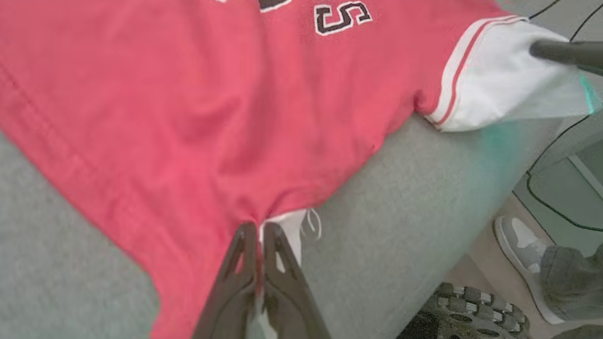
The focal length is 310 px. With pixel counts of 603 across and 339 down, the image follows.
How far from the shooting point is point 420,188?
0.789 feet

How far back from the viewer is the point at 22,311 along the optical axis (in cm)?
10.0

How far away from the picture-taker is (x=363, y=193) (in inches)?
8.34

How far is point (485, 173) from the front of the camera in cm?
28.5

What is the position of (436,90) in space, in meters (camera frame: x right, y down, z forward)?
(0.105, -0.061, 0.270)

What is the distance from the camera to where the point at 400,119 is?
248 millimetres

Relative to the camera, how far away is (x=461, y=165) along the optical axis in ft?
0.892

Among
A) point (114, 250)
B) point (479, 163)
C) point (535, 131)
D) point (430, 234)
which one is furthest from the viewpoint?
point (535, 131)

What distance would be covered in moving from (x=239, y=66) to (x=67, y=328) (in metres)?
0.150

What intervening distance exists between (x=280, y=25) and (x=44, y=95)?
0.490ft

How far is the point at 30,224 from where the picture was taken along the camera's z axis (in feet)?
0.371

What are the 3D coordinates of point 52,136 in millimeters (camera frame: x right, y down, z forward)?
(-114, -16, 132)

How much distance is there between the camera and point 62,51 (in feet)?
0.483

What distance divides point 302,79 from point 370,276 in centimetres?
12.9

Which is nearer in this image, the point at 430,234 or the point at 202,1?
the point at 202,1

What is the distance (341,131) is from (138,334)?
0.522ft

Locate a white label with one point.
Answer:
[291,228]

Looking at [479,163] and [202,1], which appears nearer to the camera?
[202,1]
